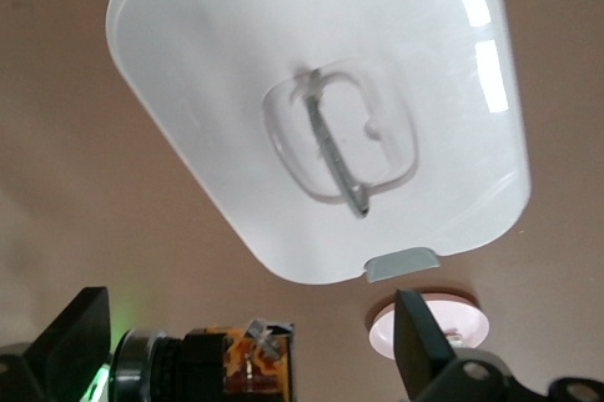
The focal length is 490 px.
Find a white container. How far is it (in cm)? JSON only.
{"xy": [373, 24], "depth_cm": 29.0}
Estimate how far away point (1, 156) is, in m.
0.564
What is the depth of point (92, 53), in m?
0.479
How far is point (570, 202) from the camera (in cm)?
59.7
